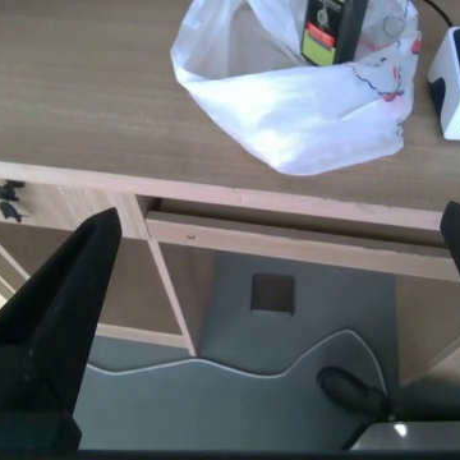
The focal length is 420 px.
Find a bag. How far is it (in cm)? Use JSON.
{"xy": [312, 116], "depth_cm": 38.0}
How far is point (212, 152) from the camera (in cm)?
44.2
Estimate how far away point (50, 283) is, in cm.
9.7
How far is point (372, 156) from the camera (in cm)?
42.7
